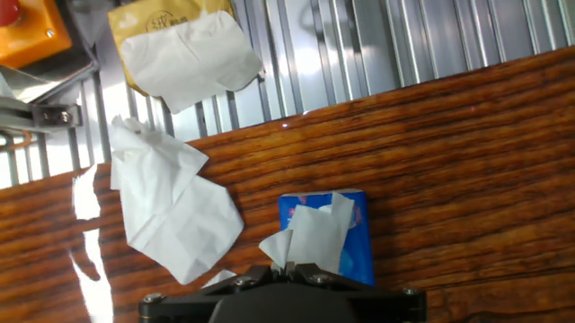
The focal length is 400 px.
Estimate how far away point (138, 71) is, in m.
0.435
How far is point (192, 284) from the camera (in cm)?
47.2
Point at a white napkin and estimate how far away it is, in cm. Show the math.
Pixel: (190, 61)
Edges: (135, 82), (247, 39)
Size in the image = √((247 - 135)² + (82 - 39)²) = 120 px
True size ≈ 12.8 cm
Distance = focal length · true size / size in the image = 400 · 12.8 / 120 = 42.7 cm
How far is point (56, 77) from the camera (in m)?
0.479
